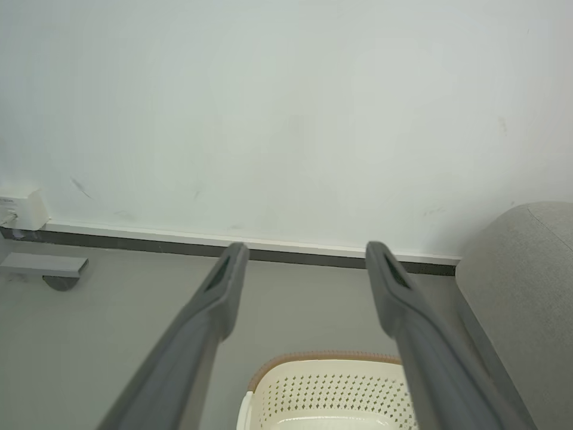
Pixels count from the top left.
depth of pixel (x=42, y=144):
629 mm.
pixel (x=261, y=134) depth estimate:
613 mm.
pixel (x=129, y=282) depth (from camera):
698 mm.
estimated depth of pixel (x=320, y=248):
768 mm.
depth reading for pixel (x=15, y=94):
572 mm.
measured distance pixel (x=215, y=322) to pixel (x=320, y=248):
702 mm.
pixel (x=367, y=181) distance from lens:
669 mm.
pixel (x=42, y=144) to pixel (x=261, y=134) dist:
470 mm.
